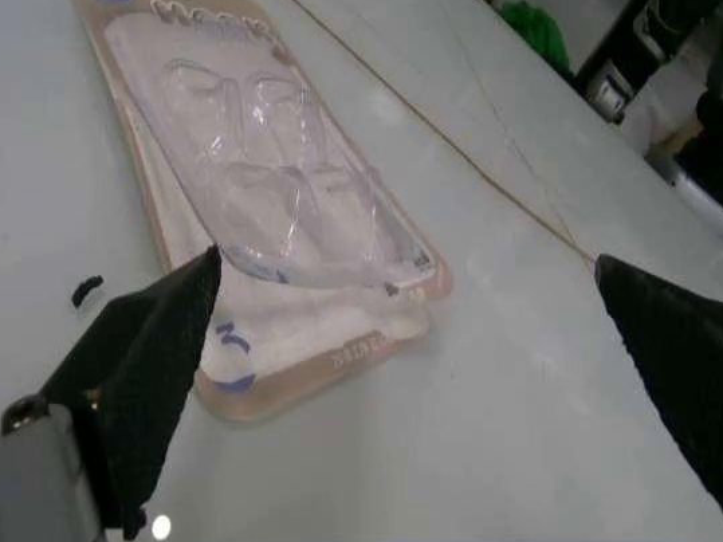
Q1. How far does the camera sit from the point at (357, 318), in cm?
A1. Estimated at 16.6 cm.

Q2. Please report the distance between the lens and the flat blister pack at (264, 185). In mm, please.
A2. 177 mm from the camera.

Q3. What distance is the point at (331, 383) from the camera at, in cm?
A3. I'd say 15.2 cm.

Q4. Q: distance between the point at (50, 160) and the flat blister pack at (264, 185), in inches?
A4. I'd say 2.9 in.

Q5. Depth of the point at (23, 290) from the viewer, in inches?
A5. Looks like 4.7 in.

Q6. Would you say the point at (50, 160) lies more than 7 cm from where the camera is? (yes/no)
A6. yes

